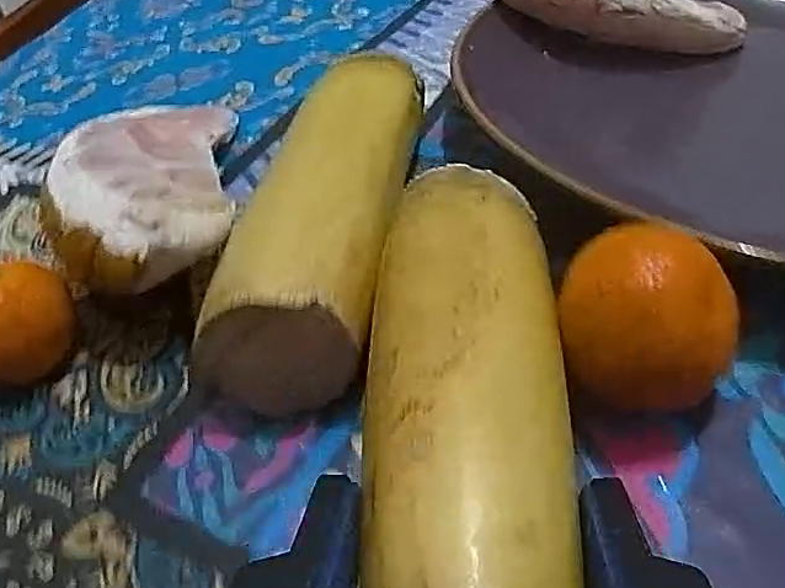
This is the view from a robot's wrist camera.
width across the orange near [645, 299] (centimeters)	3.4
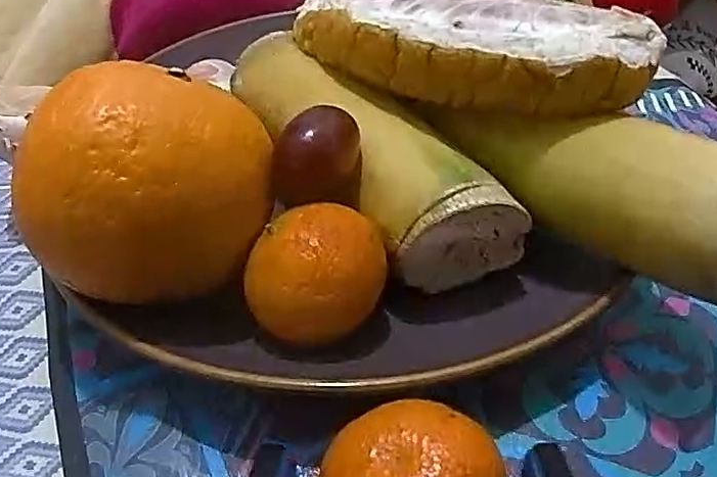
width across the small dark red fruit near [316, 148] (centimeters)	2.0
